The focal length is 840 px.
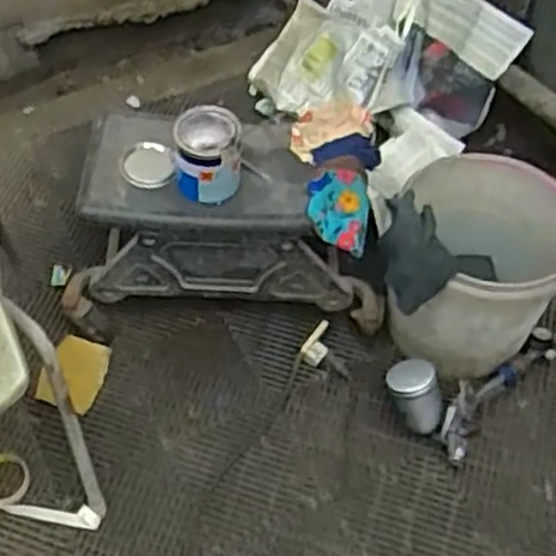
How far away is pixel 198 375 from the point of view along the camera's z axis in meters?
1.518

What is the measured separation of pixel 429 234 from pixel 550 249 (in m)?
0.224

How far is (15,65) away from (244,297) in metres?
0.975

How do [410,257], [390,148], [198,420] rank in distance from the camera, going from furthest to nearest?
[390,148]
[198,420]
[410,257]

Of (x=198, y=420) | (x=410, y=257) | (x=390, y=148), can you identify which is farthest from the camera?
(x=390, y=148)

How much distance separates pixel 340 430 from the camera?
4.785ft

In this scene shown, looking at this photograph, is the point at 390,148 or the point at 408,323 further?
the point at 390,148

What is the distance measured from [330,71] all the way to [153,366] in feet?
2.269

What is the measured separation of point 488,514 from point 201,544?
46.1 cm

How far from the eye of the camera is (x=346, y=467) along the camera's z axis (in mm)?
1414

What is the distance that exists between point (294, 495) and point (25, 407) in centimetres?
48.0

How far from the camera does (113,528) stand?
1336mm

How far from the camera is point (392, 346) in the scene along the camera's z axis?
1516 mm

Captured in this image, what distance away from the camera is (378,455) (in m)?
1.424

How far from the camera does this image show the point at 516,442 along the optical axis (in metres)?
1.444

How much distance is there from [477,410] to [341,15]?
2.847 feet

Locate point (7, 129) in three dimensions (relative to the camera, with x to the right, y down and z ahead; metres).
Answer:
(-0.598, -0.330, 1.832)

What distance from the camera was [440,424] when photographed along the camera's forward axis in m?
1.438

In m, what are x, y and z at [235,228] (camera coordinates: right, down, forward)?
(-0.067, -0.078, 1.333)

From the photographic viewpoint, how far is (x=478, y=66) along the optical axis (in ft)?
5.501

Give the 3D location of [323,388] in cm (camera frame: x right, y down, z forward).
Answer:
(7.9, 19.5, 150.5)
